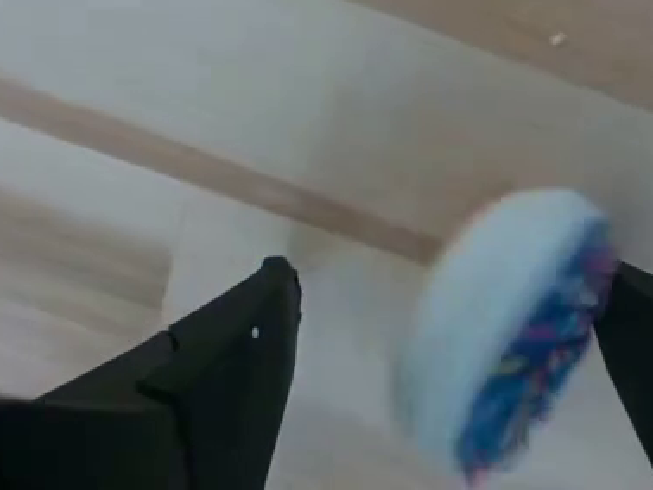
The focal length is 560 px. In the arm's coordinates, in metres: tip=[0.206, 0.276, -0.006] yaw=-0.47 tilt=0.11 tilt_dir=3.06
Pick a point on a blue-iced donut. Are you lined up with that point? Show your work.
Blue-iced donut: pixel (510, 326)
Going straight down, the gripper lands at: (446, 280)
Offset right in the picture ≈ 0.011 m
Offset up in the picture ≈ 0.000 m
Picture right, in the arm's axes = (cos(yaw), sin(yaw)) = (cos(-0.47), sin(-0.47)) = (0.892, -0.453)
Picture up, in the arm's axes = (-sin(yaw), cos(yaw)) = (0.453, 0.892)
Move = offset right × picture right + offset up × picture up = 0.011 × (0.892, -0.453) + 0.000 × (0.453, 0.892) = (0.010, -0.005) m
Target = tip + move = (0.206, 0.276) + (0.010, -0.005) = (0.216, 0.271) m
Length of the move = √(0.010² + (-0.005)²) = 0.011 m
Lined up (within 0.02 m)? 0.011 < 0.02, so yes
